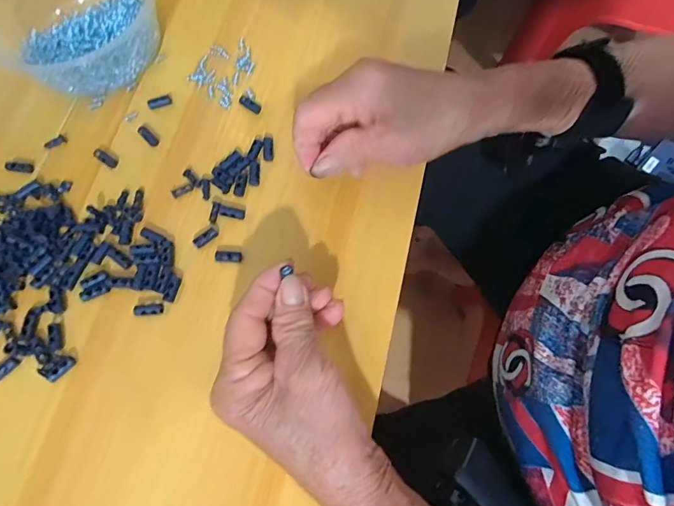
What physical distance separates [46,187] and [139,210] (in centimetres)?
7.7

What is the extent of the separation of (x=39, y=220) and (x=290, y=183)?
18.7cm

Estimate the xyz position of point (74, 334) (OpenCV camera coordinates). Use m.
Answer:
(-0.182, 0.057, 0.281)

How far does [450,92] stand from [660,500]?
237 millimetres

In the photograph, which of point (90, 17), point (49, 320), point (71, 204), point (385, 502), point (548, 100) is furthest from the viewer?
point (90, 17)

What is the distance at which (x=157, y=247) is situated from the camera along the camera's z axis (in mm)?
293

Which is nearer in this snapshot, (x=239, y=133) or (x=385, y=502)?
(x=385, y=502)

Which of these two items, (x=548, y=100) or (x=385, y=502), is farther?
(x=548, y=100)

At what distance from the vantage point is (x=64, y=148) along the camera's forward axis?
32.2 cm

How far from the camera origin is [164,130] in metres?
0.327

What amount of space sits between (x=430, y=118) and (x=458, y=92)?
2.7cm

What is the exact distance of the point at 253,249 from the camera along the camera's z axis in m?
0.298

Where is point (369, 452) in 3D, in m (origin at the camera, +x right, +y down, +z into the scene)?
(0.017, 0.105, 0.213)

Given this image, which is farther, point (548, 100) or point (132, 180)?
point (132, 180)

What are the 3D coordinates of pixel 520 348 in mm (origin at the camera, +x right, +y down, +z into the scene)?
(136, 71, 300)

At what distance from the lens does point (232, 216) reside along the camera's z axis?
301mm

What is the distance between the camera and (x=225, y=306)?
29.4 cm

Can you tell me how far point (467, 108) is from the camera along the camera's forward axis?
0.814 feet

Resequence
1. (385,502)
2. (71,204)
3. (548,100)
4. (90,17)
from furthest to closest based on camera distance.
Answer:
(90,17)
(71,204)
(548,100)
(385,502)

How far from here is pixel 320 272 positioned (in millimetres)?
289

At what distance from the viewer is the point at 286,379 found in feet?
0.684

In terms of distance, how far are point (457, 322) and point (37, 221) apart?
2.218 feet

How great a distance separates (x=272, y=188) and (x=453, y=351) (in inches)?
22.87
